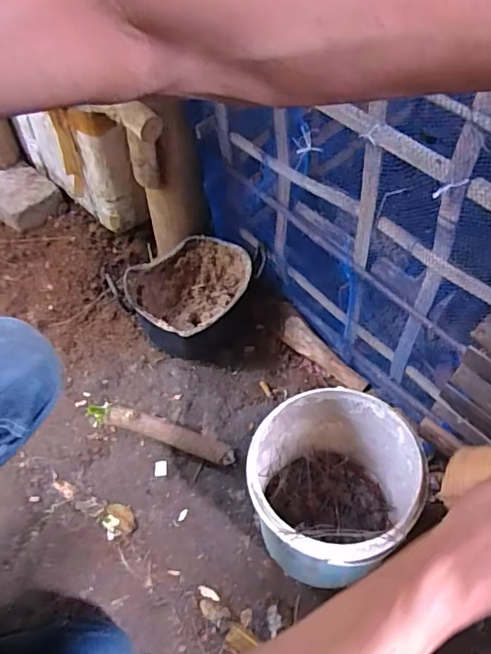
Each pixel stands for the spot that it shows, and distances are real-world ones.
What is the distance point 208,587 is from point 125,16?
2.013ft

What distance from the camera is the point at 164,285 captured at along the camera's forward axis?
0.85m

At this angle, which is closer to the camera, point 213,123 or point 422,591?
point 422,591

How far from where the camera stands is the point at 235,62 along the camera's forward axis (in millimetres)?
233

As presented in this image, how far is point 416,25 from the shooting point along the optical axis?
20.5 centimetres

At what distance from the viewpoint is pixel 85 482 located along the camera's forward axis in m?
0.72

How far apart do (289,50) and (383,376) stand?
0.59 meters

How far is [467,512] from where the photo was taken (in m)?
0.21

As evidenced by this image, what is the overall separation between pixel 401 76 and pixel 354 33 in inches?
1.03

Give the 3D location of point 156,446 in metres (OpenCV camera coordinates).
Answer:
(-0.125, 0.175, 0.746)

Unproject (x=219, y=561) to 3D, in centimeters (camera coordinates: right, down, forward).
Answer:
(-3.1, 30.2, 64.8)

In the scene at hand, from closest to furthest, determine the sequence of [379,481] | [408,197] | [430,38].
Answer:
[430,38]
[408,197]
[379,481]

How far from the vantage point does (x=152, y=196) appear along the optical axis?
83.4cm

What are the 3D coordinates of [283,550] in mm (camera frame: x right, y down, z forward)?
(50, 291, 652)

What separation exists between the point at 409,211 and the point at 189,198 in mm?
406

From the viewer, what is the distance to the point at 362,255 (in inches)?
25.50

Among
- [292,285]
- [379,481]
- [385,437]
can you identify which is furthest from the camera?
[292,285]

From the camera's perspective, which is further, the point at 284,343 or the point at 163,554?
the point at 284,343

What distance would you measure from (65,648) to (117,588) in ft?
0.47

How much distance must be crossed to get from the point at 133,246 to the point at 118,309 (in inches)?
5.44

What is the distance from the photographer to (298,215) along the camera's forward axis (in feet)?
2.37

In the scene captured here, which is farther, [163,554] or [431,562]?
[163,554]

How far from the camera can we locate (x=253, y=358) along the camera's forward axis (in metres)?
0.86
